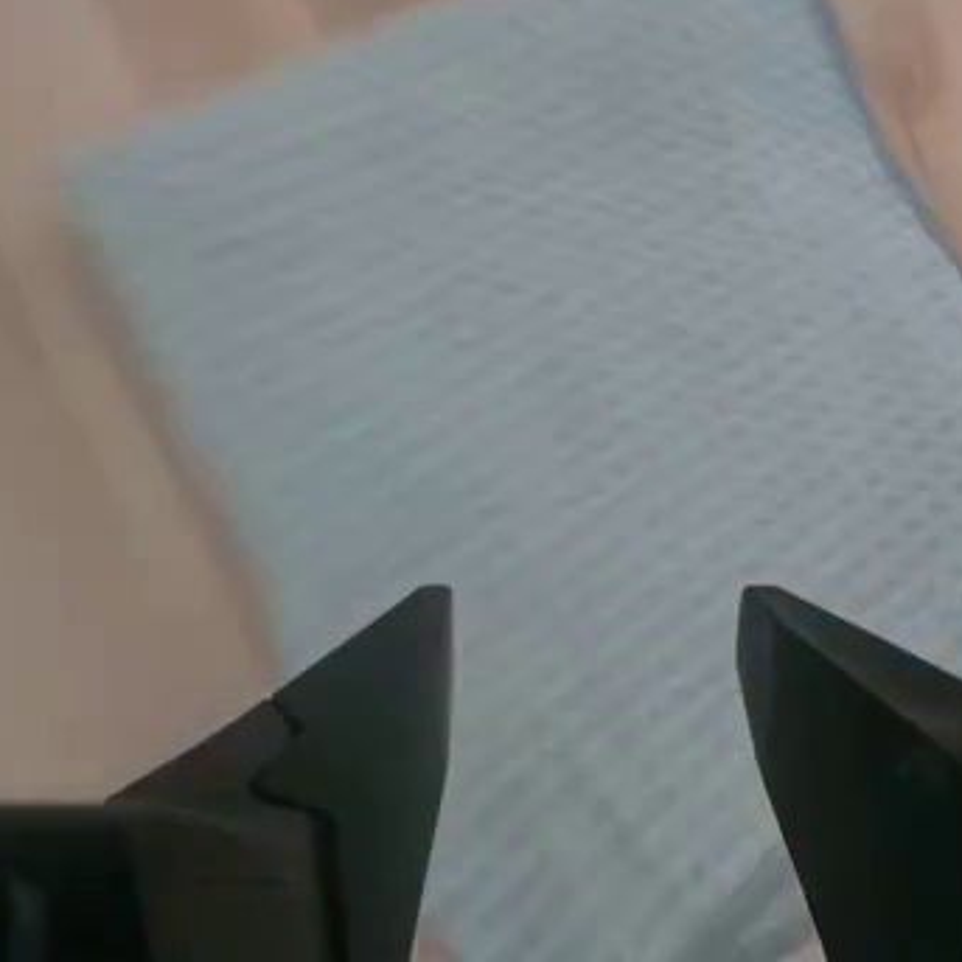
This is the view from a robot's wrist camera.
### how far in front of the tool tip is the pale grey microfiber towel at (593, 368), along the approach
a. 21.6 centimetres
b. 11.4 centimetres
b

